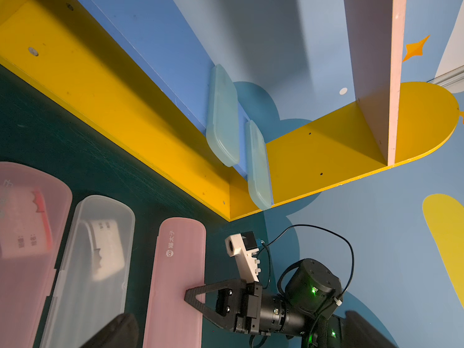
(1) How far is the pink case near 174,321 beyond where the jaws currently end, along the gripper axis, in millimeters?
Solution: 122 millimeters
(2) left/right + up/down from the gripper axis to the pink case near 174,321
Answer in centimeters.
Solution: left: 9.0 centimeters; down: 18.4 centimeters
